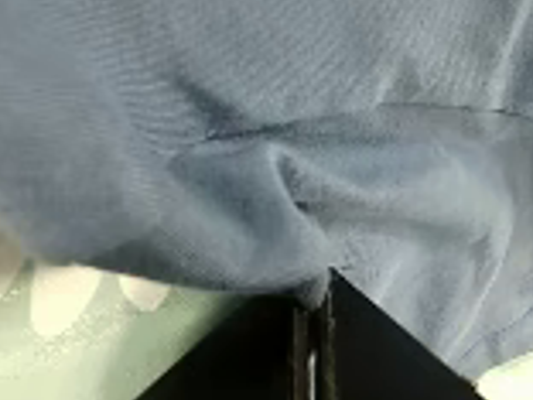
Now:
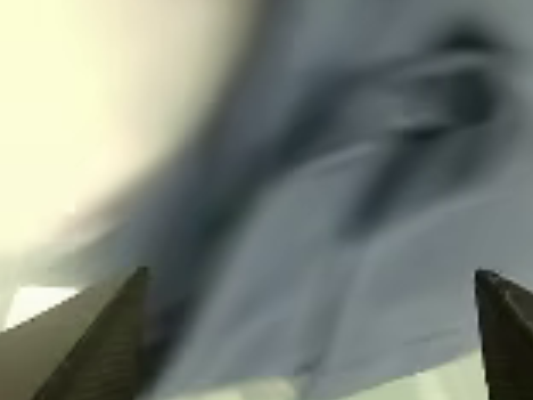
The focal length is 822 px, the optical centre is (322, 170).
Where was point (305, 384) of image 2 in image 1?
out of view
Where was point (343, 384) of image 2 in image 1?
out of view
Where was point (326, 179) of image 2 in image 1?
out of view
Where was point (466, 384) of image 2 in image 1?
out of view
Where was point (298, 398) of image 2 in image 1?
out of view
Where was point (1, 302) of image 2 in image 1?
out of view
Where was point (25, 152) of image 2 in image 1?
out of view
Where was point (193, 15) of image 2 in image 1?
out of view
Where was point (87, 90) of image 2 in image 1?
out of view
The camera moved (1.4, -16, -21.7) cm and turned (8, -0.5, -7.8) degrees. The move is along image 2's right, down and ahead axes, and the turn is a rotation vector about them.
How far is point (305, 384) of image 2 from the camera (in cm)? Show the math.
Same point in image 1: out of view, so can't triangulate
Depth by eye ≈ 34.4 cm
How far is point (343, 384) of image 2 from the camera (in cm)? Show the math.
Same point in image 1: out of view, so can't triangulate
Depth by eye ≈ 35.9 cm
